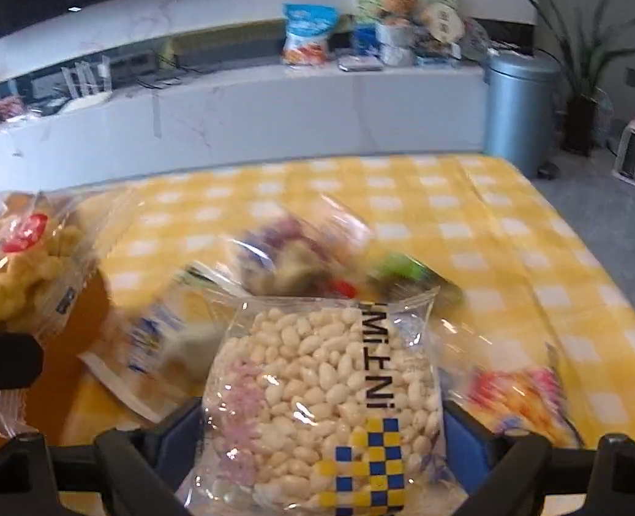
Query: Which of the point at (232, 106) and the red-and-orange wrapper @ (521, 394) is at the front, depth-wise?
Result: The red-and-orange wrapper @ (521, 394)
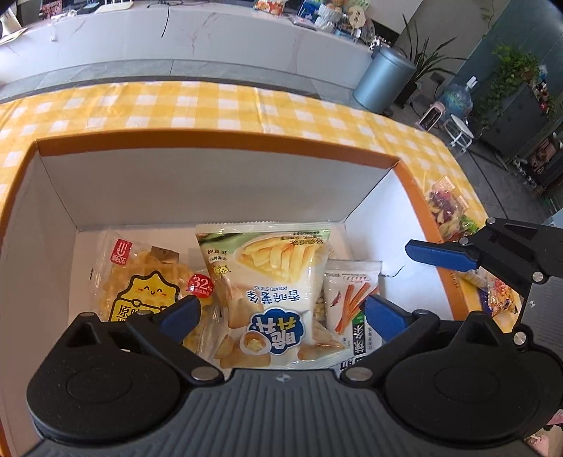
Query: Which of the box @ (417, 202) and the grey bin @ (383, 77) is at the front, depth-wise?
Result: The box
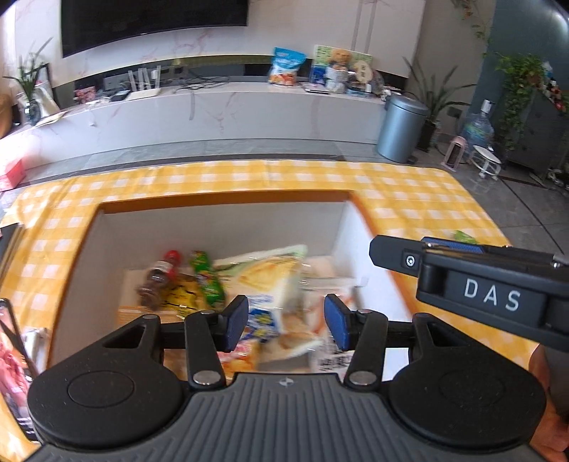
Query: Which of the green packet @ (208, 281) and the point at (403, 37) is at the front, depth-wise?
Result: The green packet @ (208, 281)
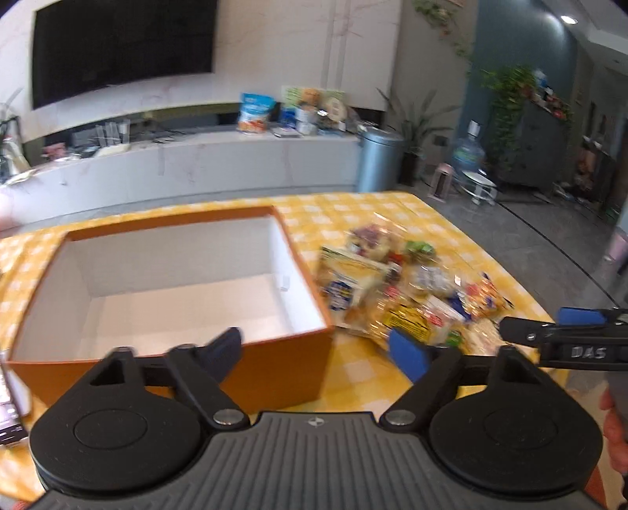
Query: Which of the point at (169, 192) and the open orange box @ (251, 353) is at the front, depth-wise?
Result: The open orange box @ (251, 353)
